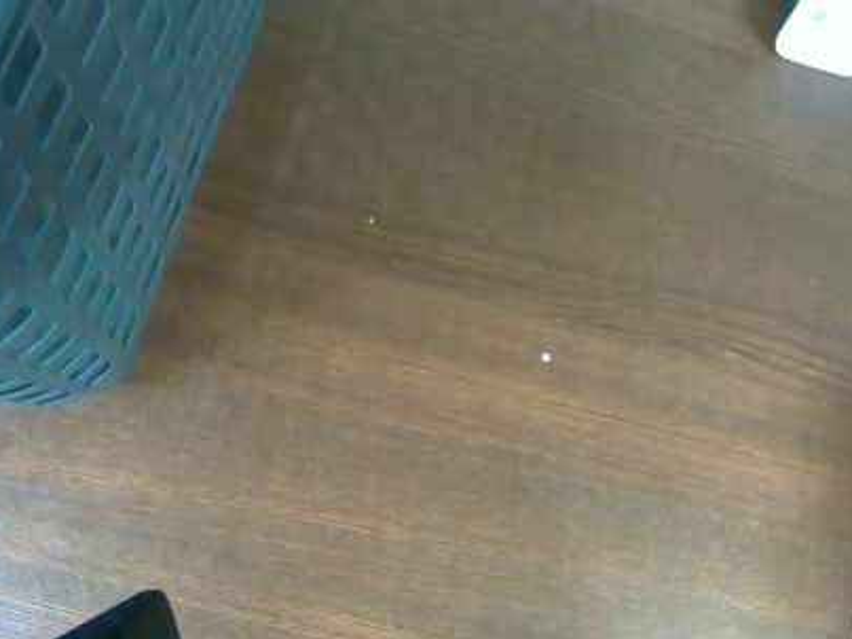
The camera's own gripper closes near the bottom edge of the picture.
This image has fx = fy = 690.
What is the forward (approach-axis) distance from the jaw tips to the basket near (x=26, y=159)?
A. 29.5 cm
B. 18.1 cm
B
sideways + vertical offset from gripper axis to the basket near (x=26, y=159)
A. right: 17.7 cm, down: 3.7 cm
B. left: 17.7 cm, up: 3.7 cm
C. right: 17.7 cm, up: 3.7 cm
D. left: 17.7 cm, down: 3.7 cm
B
